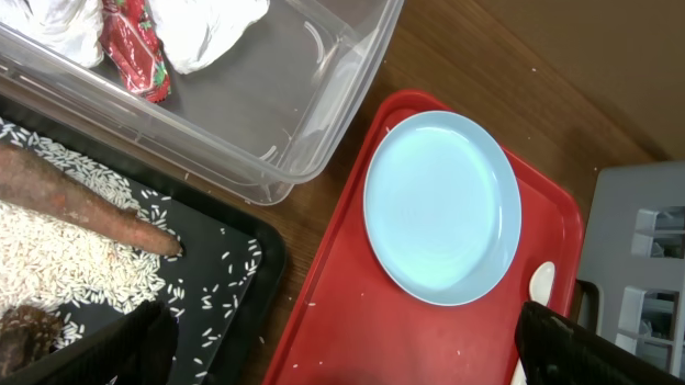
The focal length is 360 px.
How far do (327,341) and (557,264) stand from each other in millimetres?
289

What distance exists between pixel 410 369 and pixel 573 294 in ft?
0.770

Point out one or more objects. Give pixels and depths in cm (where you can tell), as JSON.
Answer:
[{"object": "clear plastic tub", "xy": [313, 116]}, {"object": "black tray", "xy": [261, 273], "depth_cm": 27.9}, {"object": "rough brown stick", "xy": [82, 204], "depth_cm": 21.9}, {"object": "round plate", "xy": [441, 210], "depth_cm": 35.2}]

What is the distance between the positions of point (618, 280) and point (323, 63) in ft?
1.283

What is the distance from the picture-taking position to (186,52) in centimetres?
26.3

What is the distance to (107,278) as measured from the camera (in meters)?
0.239

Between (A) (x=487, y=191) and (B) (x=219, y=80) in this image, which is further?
(A) (x=487, y=191)

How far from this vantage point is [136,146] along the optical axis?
25.7cm

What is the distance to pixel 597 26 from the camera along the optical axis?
0.388 m

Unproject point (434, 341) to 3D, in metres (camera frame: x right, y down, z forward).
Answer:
(0.087, 0.141, 0.334)

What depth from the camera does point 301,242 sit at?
0.300 meters

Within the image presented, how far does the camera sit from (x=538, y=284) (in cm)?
38.4

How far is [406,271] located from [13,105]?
12.33 inches

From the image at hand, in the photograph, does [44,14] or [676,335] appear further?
[676,335]

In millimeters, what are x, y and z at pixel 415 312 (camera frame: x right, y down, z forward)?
(68, 111, 330)

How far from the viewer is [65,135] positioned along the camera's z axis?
237mm

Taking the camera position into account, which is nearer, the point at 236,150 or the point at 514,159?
the point at 236,150

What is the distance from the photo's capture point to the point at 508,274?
380mm
